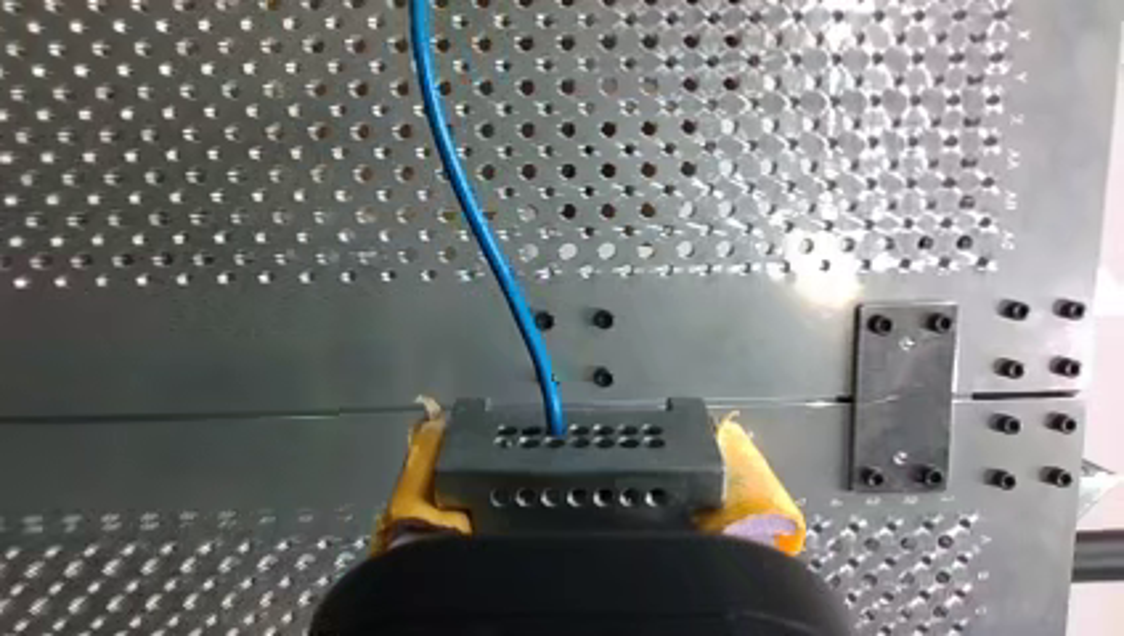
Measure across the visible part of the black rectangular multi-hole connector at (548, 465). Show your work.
True size ≈ 4.0 cm
Edge pixels: (435, 467), (721, 464)
Size in pixels = sqrt((721 - 435)^2 + (467 - 464)^2) = 286 px
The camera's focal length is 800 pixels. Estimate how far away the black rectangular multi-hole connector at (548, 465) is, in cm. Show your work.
Depth = focal length * true size / size in pixels = 800 * 4.0 / 286 = 11.2 cm
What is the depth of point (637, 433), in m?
0.12
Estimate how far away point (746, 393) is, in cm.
41.4
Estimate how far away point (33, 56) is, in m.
0.38
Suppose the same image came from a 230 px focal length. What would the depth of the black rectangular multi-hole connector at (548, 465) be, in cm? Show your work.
Depth = focal length * true size / size in pixels = 230 * 4.0 / 286 = 3.2 cm
